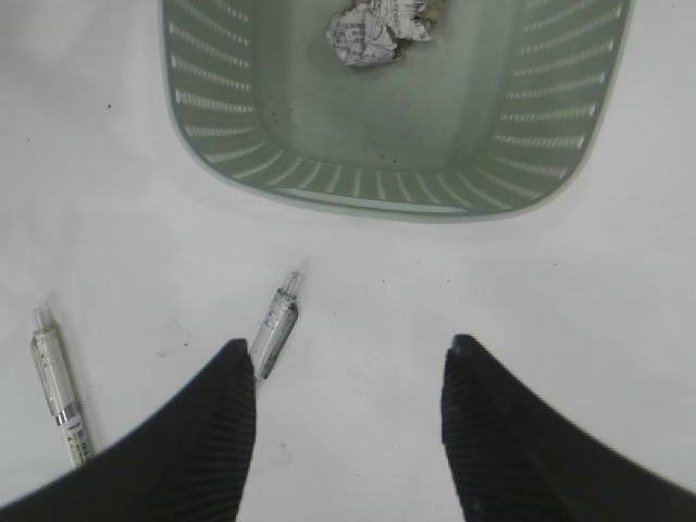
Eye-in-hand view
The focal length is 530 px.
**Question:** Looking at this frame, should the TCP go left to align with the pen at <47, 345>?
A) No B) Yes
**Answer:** B) Yes

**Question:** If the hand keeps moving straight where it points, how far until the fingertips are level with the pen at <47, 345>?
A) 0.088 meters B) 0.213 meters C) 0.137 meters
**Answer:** C) 0.137 meters

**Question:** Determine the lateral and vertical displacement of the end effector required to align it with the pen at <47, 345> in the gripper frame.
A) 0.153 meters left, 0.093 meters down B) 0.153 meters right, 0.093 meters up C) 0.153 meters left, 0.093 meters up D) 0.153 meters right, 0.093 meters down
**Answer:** A) 0.153 meters left, 0.093 meters down

